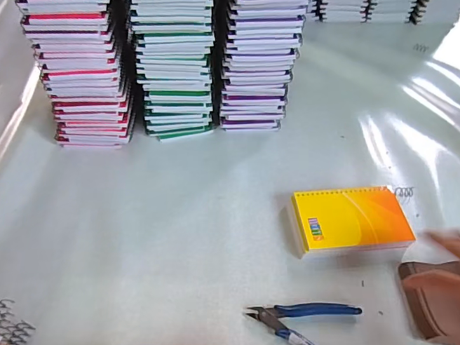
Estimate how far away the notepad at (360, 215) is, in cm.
48.6
